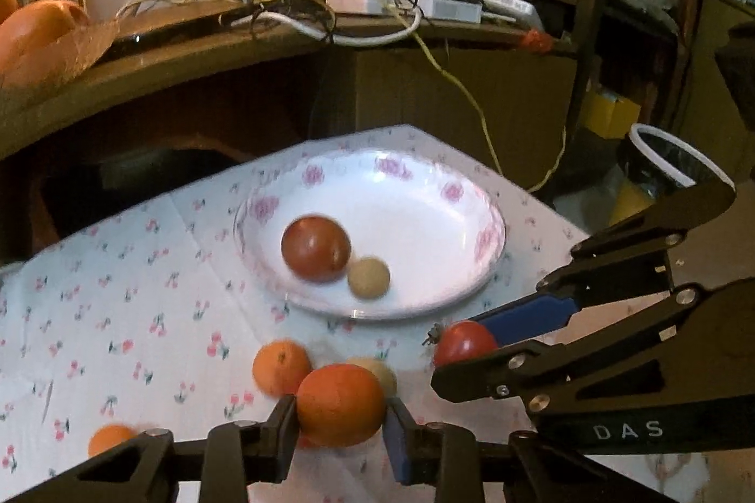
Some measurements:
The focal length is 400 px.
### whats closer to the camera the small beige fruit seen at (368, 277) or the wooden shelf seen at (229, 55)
The small beige fruit

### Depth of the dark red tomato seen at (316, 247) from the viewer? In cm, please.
Around 23.2 centimeters

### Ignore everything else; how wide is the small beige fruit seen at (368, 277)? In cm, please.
Around 2.6 centimeters

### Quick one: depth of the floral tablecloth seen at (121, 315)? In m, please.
Around 0.249 meters

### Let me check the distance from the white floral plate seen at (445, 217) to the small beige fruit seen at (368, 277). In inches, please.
Around 4.0 inches

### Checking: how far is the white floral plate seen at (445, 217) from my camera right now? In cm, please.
Around 29.3 centimeters

